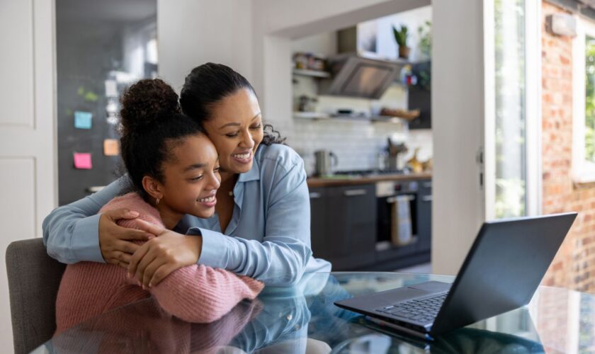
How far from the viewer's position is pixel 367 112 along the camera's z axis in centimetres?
635

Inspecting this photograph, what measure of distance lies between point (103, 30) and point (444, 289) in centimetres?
301

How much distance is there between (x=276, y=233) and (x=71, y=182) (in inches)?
91.0

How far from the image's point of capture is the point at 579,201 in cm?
346

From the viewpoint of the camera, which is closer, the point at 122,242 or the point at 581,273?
the point at 122,242

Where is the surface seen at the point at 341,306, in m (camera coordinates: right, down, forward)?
(0.10, 0.28, 1.19)

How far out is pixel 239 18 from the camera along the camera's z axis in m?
4.82

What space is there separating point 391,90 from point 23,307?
6057mm

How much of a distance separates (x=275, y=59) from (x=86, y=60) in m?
1.75

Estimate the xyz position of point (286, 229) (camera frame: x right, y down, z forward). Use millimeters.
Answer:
(-30, 142, 1508)

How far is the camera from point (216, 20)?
488cm

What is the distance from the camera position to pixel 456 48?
3.18 metres

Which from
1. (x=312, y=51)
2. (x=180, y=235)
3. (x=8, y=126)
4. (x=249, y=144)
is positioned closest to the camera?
(x=180, y=235)

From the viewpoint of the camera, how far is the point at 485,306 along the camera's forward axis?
1012mm

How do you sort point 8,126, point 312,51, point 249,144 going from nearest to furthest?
point 249,144, point 8,126, point 312,51

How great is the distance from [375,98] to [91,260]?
5488 millimetres

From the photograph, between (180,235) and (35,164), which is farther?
(35,164)

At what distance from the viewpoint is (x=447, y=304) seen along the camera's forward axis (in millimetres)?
924

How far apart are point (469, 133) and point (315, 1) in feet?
5.67

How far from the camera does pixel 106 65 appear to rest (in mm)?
3529

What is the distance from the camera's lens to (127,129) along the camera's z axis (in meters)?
1.44

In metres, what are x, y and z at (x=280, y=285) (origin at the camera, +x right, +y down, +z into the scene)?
(-0.04, 0.29, 1.47)

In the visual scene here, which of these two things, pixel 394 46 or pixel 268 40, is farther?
pixel 394 46
